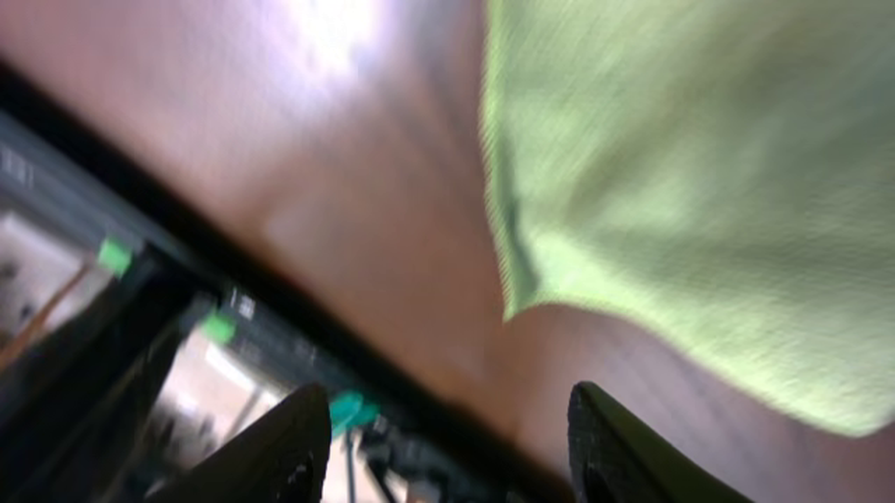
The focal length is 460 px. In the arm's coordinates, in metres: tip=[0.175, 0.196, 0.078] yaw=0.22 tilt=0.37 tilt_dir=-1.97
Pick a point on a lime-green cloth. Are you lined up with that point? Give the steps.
Lime-green cloth: at (688, 116)
Spot straight below the gripper: (499, 187)
Error right in the image: about 0.051 m
Error up in the image: about 0.032 m
Image right, in the arm's axes = (cos(yaw), sin(yaw)) = (cos(0.22), sin(0.22)) = (0.976, 0.218)
Image up, in the arm's axes = (-sin(yaw), cos(yaw)) = (-0.218, 0.976)
Move = error right * image right + error up * image up = 0.051 * (0.976, 0.218) + 0.032 * (-0.218, 0.976) = (0.043, 0.042) m
Goal = tip + move = (0.175, 0.196) + (0.043, 0.042) = (0.218, 0.238) m
Length of the move = sqrt(0.043^2 + 0.042^2) = 0.060 m
Lined up (within 0.02 m)? 0.060 >= 0.02, so no
